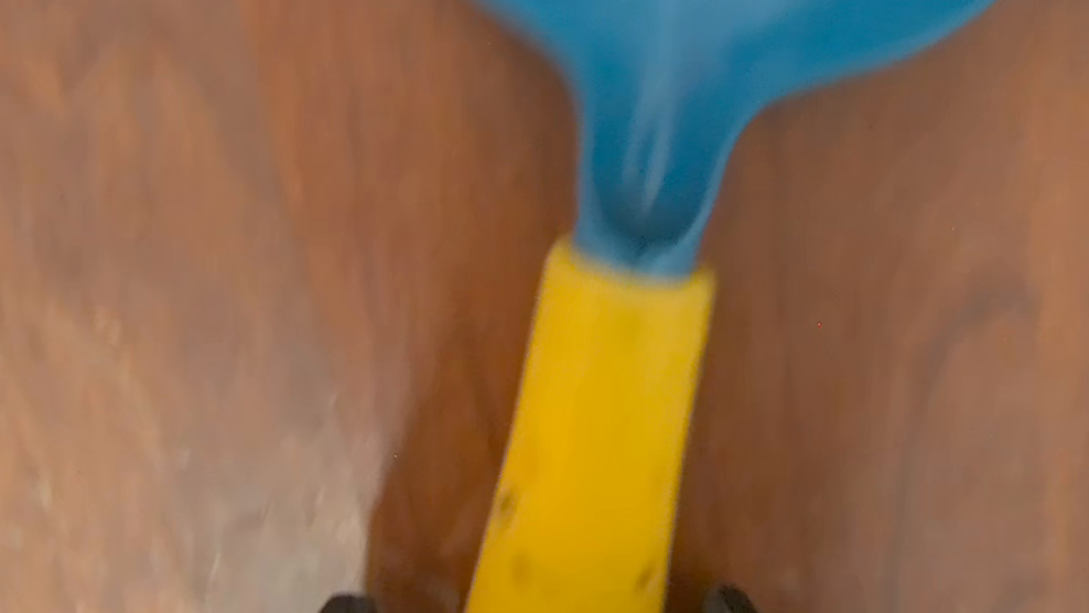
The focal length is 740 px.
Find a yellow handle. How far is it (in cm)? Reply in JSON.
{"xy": [564, 606], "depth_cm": 7.7}
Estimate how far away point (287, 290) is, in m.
0.091
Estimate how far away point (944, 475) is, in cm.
8.9
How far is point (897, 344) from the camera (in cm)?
8.6
